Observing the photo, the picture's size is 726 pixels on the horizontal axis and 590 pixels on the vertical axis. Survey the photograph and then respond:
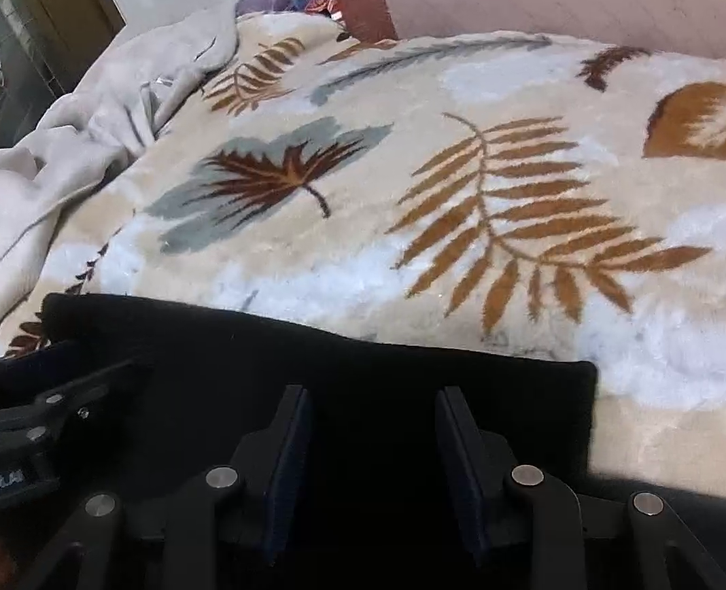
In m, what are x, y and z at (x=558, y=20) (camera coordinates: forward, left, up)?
(0.334, -0.203, 0.287)

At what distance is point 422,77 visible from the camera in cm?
30.8

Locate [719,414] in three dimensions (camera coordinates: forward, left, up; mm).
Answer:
(100, -121, -41)

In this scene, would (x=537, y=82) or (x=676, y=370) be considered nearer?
(x=676, y=370)

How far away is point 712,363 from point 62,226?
433 mm

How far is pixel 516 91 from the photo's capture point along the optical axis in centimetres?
25.9

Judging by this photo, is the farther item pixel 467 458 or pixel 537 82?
pixel 537 82

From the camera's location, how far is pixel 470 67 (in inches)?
11.82

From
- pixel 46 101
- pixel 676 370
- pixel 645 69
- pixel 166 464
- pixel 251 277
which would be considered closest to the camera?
pixel 676 370

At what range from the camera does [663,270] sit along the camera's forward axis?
142 mm

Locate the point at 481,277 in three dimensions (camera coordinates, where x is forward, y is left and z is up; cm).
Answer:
(17.2, -5.0, 0.7)

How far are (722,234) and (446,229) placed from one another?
13.8 centimetres

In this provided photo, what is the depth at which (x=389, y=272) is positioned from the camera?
0.622ft

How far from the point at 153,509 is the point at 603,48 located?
0.434m

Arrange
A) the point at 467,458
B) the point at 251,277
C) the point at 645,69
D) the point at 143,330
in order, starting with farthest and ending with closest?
the point at 645,69 > the point at 251,277 > the point at 143,330 > the point at 467,458

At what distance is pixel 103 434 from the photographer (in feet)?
0.478

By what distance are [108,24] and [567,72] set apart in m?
1.221

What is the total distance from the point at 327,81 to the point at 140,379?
12.12 inches

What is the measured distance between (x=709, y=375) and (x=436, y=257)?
0.417 feet

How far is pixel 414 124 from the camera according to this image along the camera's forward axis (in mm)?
266

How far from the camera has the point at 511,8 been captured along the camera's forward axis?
0.352 meters

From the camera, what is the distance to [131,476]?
14.3 cm

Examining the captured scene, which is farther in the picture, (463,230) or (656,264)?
(463,230)
